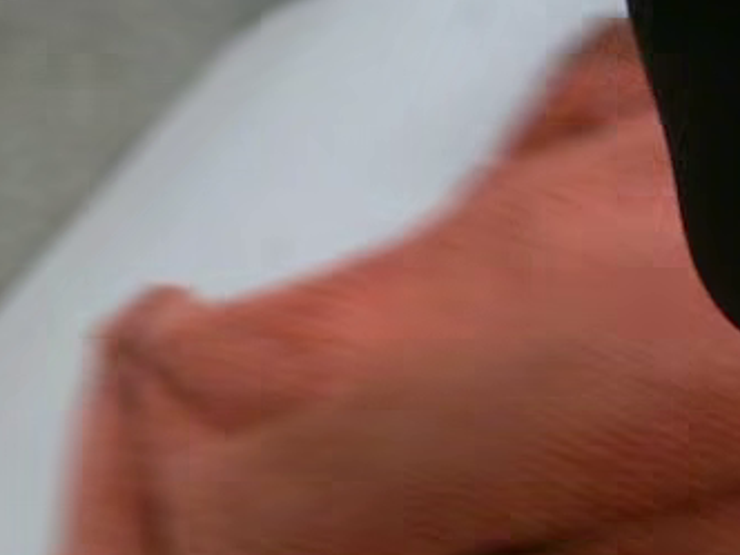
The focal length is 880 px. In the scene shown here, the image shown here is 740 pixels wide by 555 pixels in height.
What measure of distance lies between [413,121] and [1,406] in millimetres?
298

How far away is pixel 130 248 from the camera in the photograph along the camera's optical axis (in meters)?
0.60

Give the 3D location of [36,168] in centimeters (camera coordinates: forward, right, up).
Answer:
(73.4, -29.1, 9.5)

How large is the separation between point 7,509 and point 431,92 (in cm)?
31.5

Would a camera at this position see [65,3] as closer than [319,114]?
No

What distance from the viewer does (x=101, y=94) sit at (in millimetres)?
796

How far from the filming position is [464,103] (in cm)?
46.4

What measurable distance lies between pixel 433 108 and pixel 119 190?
35.8 centimetres

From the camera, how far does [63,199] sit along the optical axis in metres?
0.75

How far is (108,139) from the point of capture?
79.5 centimetres

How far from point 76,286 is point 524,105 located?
1.135ft

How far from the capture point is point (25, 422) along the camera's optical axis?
47.3cm

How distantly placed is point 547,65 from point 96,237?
15.12 inches

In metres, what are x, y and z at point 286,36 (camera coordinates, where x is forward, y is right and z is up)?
(0.797, -0.077, 0.222)

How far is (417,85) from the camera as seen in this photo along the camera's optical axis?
1.700ft

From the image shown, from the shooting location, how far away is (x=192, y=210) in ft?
1.92

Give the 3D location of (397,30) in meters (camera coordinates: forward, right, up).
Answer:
(0.620, 0.019, 0.176)

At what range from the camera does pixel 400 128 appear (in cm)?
48.7

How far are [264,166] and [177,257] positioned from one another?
0.282 feet
